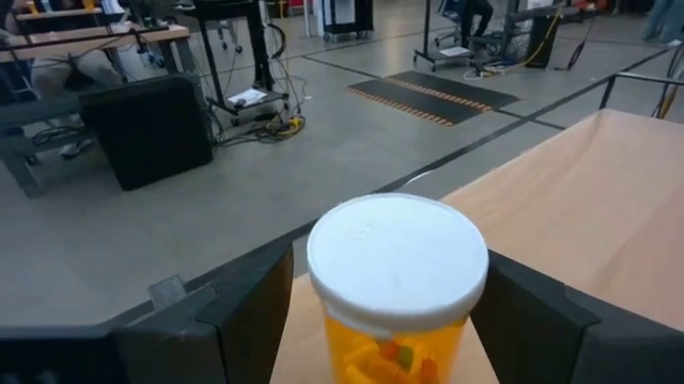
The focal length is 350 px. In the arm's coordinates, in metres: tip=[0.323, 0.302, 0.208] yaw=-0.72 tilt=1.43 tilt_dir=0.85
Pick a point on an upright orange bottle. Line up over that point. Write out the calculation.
Upright orange bottle: at (395, 293)
Spot straight below the gripper: (377, 255)
Offset right in the image ≈ 0.002 m
Offset up in the image ≈ -0.028 m
Image right, in the arm's axes = (cos(yaw), sin(yaw)) = (cos(-0.72), sin(-0.72)) = (0.752, -0.659)
Image up, in the arm's axes = (-sin(yaw), cos(yaw)) = (0.659, 0.752)
Move = offset right × image right + offset up × image up = 0.002 × (0.752, -0.659) + (-0.028) × (0.659, 0.752) = (-0.017, -0.022) m
Goal = tip + move = (0.323, 0.302) + (-0.017, -0.022) = (0.306, 0.280) m
Distance to move = √((-0.017)² + (-0.022)²) = 0.028 m
Lined up before the move (within 0.02 m)? 0.028 ≥ 0.02, so no
